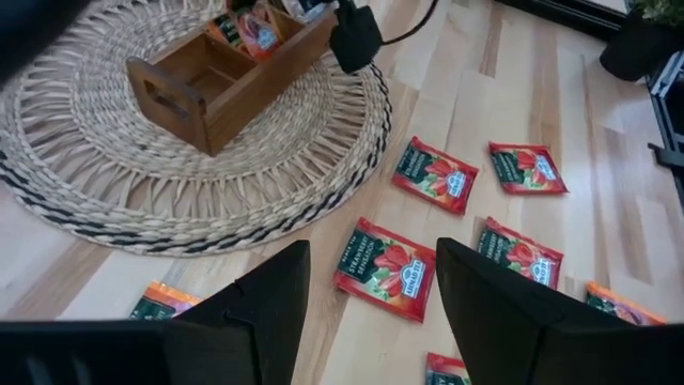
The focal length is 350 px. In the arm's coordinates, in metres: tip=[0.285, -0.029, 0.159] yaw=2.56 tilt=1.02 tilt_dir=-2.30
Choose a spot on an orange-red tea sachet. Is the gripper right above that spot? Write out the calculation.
Orange-red tea sachet: at (386, 267)
Where the gripper would land: (307, 364)
Offset right in the picture ~ 0.059 m
Offset up in the picture ~ 0.072 m
Picture right, in the arm's axes = (cos(yaw), sin(yaw)) = (cos(2.56), sin(2.56)) = (-0.836, 0.549)
Picture up, in the arm's axes = (-sin(yaw), cos(yaw)) = (-0.549, -0.836)
Move = offset right * picture right + offset up * picture up = 0.059 * (-0.836, 0.549) + 0.072 * (-0.549, -0.836) = (-0.089, -0.028) m
New position = tip + move = (0.285, -0.029) + (-0.089, -0.028) = (0.196, -0.057) m
Distance to move = sqrt((-0.089)**2 + (-0.028)**2) = 0.093 m
Lined up (within 0.02 m)? 0.093 >= 0.02, so no
